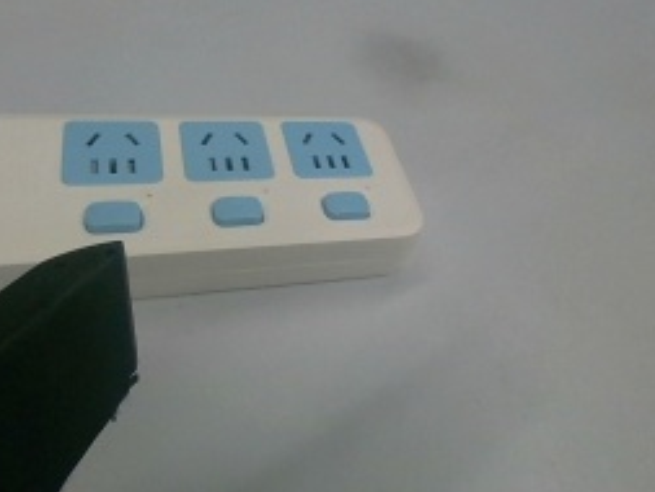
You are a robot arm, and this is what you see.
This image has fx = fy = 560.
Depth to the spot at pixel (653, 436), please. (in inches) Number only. 8.8
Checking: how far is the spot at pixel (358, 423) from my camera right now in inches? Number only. 8.0
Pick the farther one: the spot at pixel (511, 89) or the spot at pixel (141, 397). spot at pixel (511, 89)
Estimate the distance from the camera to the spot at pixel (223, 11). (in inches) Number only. 13.3
